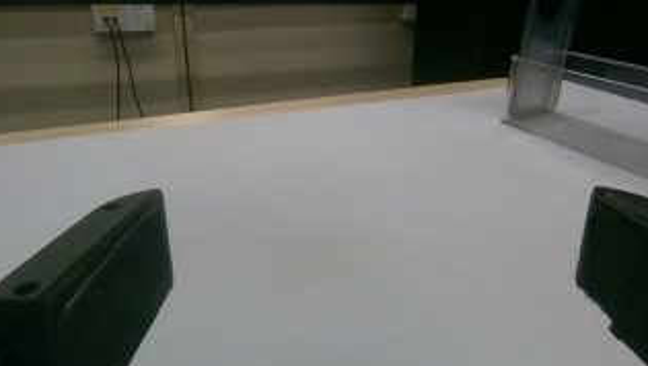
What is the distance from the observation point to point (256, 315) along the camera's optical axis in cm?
21.5

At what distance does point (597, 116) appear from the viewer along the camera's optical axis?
1.703ft

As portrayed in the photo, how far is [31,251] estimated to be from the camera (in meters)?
0.250

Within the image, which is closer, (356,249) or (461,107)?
(356,249)

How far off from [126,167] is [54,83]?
1166mm

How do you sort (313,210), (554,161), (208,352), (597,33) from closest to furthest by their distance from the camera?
1. (208,352)
2. (313,210)
3. (554,161)
4. (597,33)

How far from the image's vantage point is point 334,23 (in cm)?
166.8

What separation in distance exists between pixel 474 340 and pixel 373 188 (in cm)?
15.1

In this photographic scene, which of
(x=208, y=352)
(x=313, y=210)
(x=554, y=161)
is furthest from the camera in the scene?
(x=554, y=161)

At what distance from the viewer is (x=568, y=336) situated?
0.212 metres

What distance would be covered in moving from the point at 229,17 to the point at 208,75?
0.203 meters

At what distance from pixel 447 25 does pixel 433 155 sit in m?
1.152

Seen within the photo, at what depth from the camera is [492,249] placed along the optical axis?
27.3cm

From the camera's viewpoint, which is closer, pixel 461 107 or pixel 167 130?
pixel 167 130

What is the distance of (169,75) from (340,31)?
25.87 inches

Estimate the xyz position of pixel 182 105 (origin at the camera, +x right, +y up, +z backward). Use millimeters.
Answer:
(-482, 262, -1513)

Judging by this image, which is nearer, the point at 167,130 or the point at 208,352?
the point at 208,352

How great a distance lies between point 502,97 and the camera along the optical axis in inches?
22.80

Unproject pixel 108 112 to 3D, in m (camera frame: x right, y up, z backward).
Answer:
(-0.677, 0.223, -1.395)

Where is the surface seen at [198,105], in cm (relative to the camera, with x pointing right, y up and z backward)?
(-43.4, 26.7, -154.3)

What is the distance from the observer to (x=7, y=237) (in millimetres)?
260

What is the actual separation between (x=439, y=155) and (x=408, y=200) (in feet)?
0.314

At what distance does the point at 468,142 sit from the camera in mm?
430
